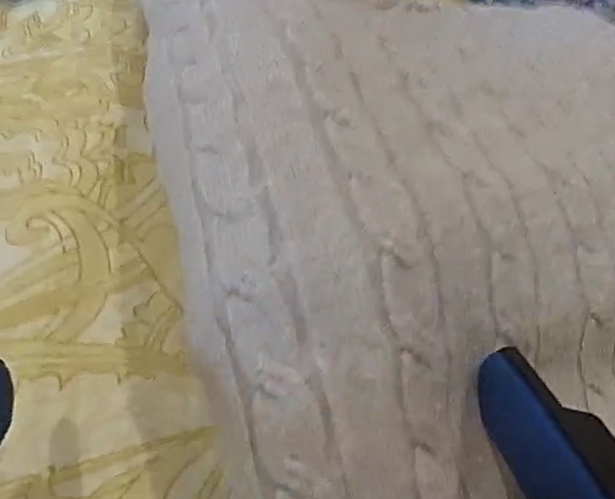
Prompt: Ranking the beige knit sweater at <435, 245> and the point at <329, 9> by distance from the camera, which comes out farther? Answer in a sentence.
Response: The point at <329, 9> is further.

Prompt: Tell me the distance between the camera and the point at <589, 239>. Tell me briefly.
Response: 131 millimeters, roughly.

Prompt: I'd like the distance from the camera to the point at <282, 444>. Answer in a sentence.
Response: The camera is 94 millimeters from the point at <282, 444>.

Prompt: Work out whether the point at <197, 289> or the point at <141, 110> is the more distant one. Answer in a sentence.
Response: The point at <141, 110> is deeper.

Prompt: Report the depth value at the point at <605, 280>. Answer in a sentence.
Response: That's 128 millimeters.

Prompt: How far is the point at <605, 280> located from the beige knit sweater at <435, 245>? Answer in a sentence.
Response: My estimate is 52 millimeters.

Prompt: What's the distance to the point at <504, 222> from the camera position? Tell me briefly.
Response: Around 122 millimeters.

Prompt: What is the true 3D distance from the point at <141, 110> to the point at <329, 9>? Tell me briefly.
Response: Roughly 84 millimeters.

